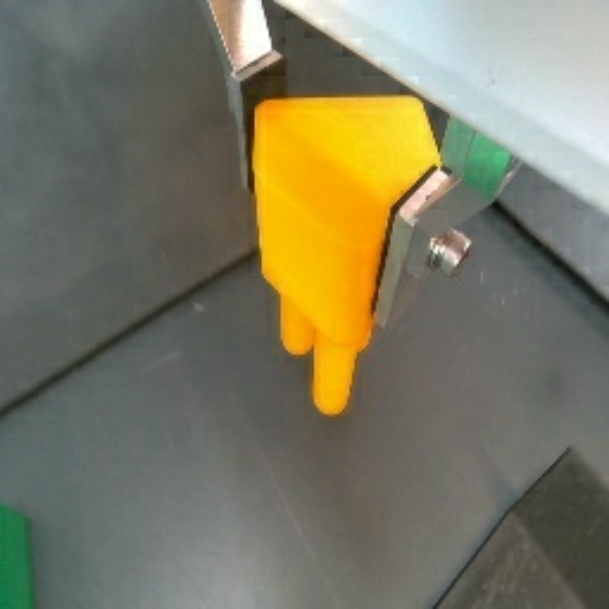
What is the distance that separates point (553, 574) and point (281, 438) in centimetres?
15.2

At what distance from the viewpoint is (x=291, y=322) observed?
0.600ft

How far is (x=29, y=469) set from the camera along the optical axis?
0.720 feet

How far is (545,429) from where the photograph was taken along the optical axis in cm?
23.2

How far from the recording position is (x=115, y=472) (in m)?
0.22

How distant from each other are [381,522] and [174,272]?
18.2cm

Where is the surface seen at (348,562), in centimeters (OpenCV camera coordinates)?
(2.7, 10.3, 19.8)

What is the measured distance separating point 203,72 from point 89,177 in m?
0.09

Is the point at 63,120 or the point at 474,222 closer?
the point at 63,120

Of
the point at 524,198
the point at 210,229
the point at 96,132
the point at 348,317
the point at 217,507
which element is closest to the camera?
the point at 348,317

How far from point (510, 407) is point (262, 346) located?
0.17 meters

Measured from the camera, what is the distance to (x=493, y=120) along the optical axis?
6.5 centimetres

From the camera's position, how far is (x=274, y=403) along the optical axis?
0.24 meters

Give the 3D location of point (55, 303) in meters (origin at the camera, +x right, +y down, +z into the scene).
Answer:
(-0.154, -0.002, 0.236)

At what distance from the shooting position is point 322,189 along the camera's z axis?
123mm

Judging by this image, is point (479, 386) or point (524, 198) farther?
point (524, 198)

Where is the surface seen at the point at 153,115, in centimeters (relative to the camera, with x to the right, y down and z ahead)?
(-9.7, -9.7, 24.9)

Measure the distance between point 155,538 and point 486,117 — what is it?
0.21 metres

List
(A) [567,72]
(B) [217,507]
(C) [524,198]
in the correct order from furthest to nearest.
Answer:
1. (C) [524,198]
2. (B) [217,507]
3. (A) [567,72]

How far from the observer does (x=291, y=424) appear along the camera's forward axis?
0.23m

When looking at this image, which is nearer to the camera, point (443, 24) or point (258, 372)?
point (443, 24)

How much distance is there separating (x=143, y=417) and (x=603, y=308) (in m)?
0.33

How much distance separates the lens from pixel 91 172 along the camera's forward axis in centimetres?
23.7
